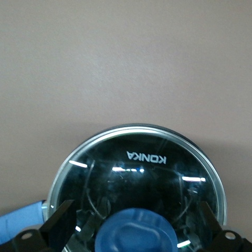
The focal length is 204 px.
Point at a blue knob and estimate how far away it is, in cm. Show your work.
Location: (134, 236)
Opposite edges: (99, 230), (174, 230)
Span in the image = 174 − 99 = 75 px
Physical span ≈ 5.5 cm
Distance from the camera = focal length × physical span ÷ span in the image = 204 × 5.5 ÷ 75 = 15.0 cm
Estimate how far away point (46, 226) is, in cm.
11.4
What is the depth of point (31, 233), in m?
0.104
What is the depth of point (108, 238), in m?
0.148
